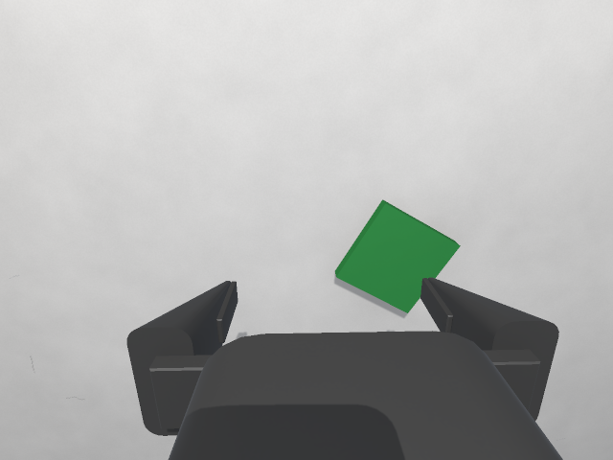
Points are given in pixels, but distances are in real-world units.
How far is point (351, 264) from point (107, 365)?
0.176m

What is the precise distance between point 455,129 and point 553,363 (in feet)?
0.590

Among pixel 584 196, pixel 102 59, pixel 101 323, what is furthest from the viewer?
pixel 101 323

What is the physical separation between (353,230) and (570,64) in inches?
5.35

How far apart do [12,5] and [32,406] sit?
0.815ft

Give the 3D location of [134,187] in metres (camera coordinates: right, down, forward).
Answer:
(-0.094, -0.023, 0.199)

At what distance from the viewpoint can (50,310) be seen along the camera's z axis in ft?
0.740

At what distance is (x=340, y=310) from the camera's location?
23.0 cm

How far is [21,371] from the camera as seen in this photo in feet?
0.794

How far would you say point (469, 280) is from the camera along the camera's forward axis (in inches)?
8.82

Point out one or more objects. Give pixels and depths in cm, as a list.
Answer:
- tile (396,257): 20.9 cm

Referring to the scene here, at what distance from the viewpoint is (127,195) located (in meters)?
0.200

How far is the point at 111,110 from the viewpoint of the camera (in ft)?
0.604

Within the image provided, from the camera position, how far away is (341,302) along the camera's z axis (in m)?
0.228

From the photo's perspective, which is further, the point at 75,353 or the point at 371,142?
the point at 75,353

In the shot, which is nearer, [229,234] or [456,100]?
[456,100]

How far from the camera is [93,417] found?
0.258m

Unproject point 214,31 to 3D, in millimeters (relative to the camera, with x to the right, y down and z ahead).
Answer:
(-44, -94, 172)
